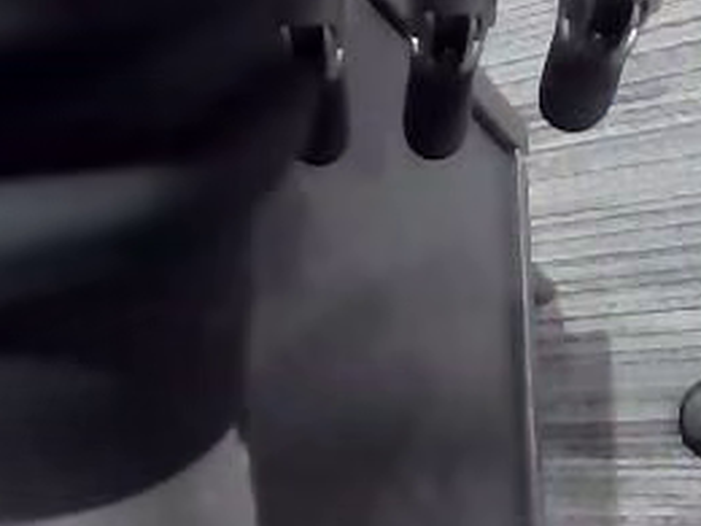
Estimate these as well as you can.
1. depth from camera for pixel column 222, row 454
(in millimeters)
Close to 70 millimeters.
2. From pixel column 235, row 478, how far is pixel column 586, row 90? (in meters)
0.129 meters or so.
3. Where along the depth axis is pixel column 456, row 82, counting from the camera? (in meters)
Maybe 0.170 meters.
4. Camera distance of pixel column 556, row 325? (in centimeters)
That's 63.7 centimeters.
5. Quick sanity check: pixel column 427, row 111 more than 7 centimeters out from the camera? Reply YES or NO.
YES
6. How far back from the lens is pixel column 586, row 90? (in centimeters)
It's 17.5 centimeters away.
